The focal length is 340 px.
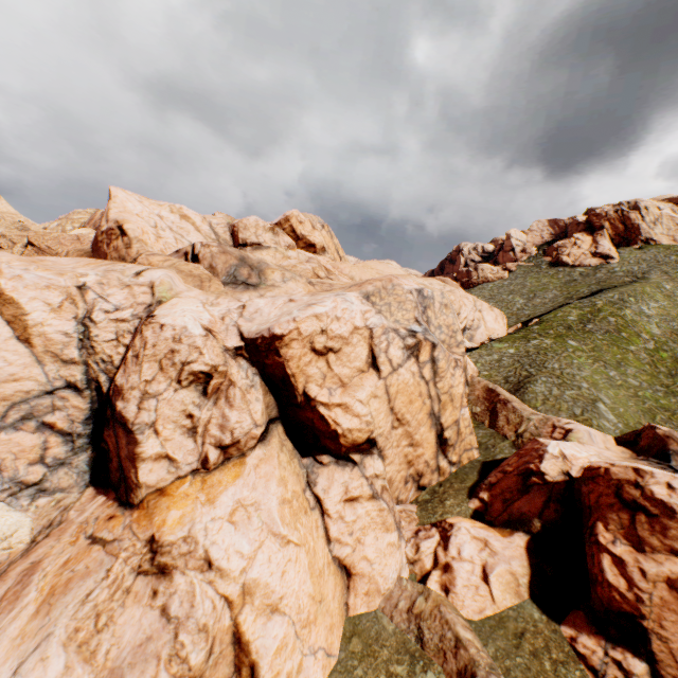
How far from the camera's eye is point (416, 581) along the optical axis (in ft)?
60.3

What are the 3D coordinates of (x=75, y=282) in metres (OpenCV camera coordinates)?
(-16.89, -3.64, 21.75)

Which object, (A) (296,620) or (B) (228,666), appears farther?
(A) (296,620)

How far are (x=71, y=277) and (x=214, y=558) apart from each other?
1935 centimetres

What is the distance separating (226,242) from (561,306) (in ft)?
169

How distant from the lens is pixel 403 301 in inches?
984

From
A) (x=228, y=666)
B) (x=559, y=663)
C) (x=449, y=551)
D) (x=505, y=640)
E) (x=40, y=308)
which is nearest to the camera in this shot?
(x=228, y=666)

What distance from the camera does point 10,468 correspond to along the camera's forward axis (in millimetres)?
18812

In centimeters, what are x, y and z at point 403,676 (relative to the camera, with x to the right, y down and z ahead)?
(266, 1400, 1407)

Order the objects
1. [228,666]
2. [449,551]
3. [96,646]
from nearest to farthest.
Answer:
[96,646], [228,666], [449,551]

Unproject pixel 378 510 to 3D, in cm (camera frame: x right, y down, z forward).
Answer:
(227, 978, 1938)

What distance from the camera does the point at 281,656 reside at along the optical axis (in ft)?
44.5

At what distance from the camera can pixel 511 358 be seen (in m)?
40.5

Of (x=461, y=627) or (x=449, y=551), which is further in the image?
(x=449, y=551)

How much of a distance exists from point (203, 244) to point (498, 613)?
31298 mm

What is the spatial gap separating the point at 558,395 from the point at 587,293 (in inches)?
1438

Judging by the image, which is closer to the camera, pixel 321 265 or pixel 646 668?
pixel 646 668

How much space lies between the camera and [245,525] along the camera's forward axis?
51.2ft

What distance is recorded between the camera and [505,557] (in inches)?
724

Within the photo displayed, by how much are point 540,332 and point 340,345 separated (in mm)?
36435

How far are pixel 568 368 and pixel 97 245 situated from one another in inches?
1897

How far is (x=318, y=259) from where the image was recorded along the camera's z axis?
38531 millimetres

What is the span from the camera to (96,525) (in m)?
16.7
